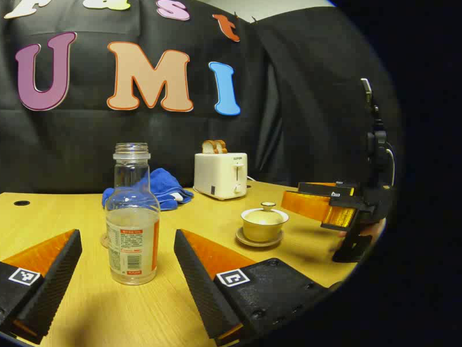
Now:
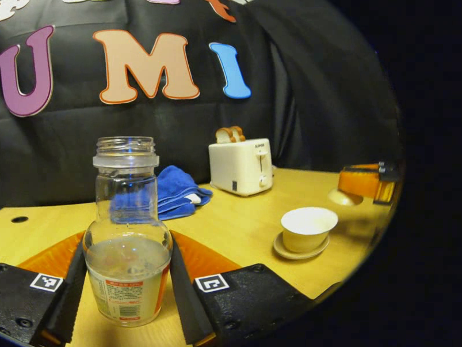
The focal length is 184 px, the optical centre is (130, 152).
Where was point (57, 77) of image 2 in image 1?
[72, 79]
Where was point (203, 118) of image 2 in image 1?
[193, 129]
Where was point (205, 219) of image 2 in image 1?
[185, 213]
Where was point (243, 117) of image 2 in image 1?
[230, 132]
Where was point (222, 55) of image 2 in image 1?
[219, 74]
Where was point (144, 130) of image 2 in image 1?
[141, 135]
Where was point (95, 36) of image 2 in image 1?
[109, 46]
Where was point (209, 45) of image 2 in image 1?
[209, 63]
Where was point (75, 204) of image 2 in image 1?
[73, 194]
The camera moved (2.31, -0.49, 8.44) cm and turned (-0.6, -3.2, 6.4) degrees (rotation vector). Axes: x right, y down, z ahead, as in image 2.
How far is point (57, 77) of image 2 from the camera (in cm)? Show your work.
Same point in image 1: (72, 79)
Lens distortion: too large to triangulate
Depth by eye ~ 51.1 cm
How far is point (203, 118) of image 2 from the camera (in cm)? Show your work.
Same point in image 1: (193, 129)
Lens distortion: too large to triangulate
Depth by eye ~ 57.2 cm
